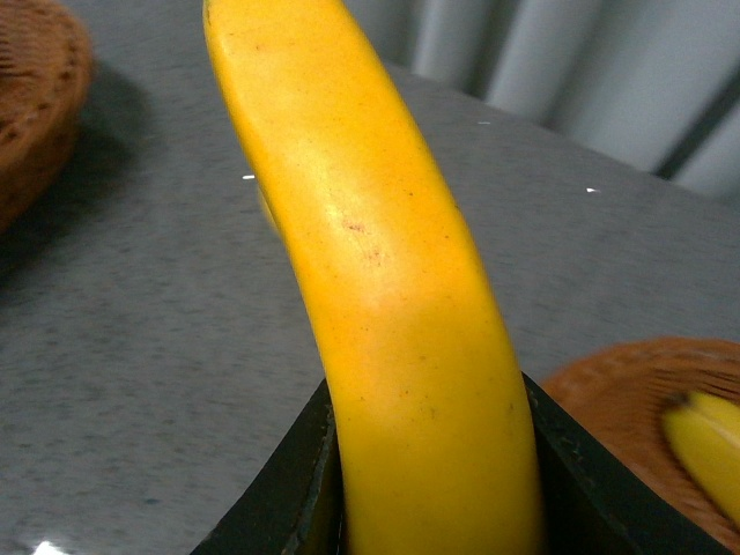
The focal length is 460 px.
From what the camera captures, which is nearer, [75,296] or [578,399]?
[578,399]

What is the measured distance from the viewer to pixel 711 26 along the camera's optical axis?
291 mm

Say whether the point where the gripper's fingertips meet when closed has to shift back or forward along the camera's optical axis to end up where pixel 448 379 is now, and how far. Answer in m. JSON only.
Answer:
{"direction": "back", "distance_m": 0.032}

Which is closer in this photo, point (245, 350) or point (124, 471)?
point (124, 471)

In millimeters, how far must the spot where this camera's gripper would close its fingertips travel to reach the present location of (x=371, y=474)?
34

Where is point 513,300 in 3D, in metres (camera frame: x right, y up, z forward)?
(0.086, -0.010, 0.276)

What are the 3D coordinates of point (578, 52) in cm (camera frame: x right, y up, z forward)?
(16.1, 17.9, 35.4)

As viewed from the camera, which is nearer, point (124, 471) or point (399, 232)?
point (399, 232)

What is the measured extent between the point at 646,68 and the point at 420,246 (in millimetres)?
355

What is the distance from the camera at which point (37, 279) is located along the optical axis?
0.266 meters

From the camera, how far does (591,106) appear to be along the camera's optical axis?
379 millimetres

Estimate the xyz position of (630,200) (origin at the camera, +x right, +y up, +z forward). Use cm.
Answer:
(19.3, 6.1, 33.9)

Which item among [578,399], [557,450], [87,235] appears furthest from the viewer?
[87,235]

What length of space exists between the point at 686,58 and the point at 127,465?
41.9 cm

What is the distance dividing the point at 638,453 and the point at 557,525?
0.630 ft

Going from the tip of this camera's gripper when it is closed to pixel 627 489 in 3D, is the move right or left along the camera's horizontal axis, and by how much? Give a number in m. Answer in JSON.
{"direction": "right", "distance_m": 0.029}

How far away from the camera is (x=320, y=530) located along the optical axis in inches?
2.61

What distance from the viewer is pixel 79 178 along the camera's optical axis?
311mm

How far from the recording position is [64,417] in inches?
8.86

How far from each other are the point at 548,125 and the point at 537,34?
80mm

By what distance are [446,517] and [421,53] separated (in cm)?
41.1

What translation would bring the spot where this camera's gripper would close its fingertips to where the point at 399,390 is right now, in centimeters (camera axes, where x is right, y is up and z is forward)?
(-0.4, 0.7, -3.3)

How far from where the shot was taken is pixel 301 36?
8.4 centimetres

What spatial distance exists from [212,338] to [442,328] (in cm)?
21.1

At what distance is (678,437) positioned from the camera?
20.8 cm

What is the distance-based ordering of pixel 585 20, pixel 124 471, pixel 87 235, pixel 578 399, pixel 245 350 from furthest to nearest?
pixel 585 20 > pixel 87 235 > pixel 245 350 > pixel 124 471 > pixel 578 399

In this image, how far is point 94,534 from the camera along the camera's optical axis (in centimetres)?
20.0
